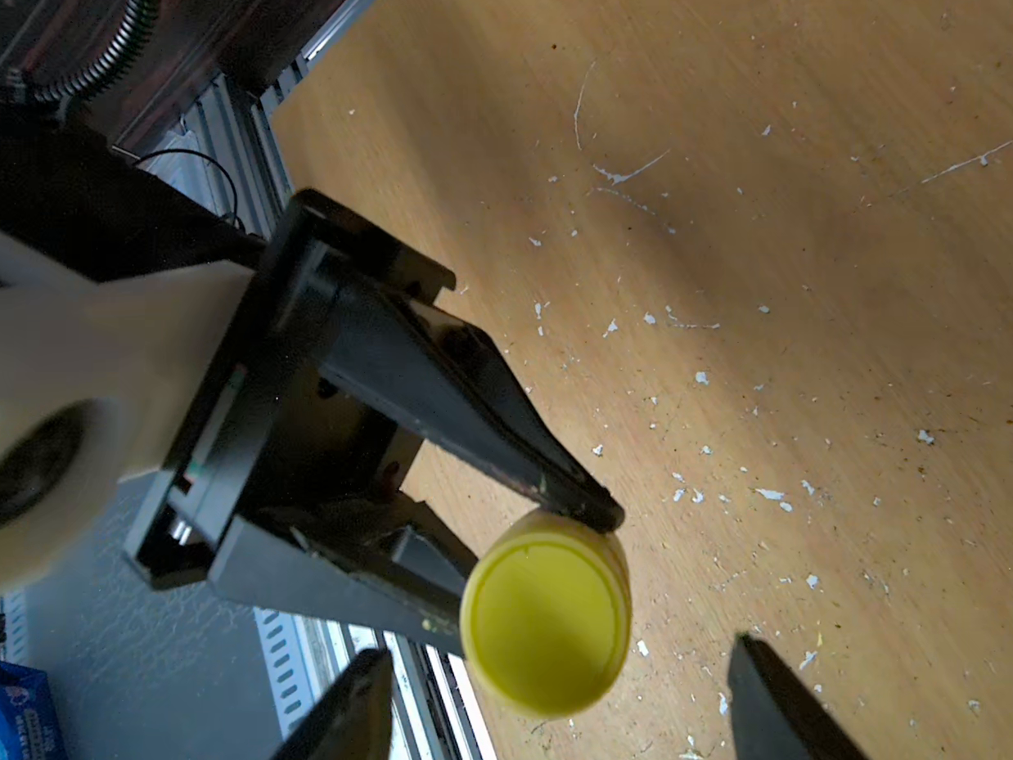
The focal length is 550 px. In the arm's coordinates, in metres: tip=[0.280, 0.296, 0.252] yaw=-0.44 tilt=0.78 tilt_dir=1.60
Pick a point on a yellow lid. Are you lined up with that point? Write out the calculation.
Yellow lid: pixel (546, 602)
Where the gripper would land if it went straight down: (571, 659)
Error right in the picture ≈ -0.005 m
Error up in the picture ≈ 0.010 m
Picture right, in the arm's axes = (cos(yaw), sin(yaw)) = (cos(-0.44), sin(-0.44)) = (0.905, -0.426)
Picture up, in the arm's axes = (-sin(yaw), cos(yaw)) = (0.426, 0.905)
Move = error right × picture right + error up × picture up = -0.005 × (0.905, -0.426) + 0.010 × (0.426, 0.905) = (0.000, 0.011) m
New position = tip + move = (0.280, 0.296) + (0.000, 0.011) = (0.280, 0.307) m
Distance to move = √(0.000² + 0.011²) = 0.011 m
Lined up (within 0.02 m)? 0.011 < 0.02, so yes
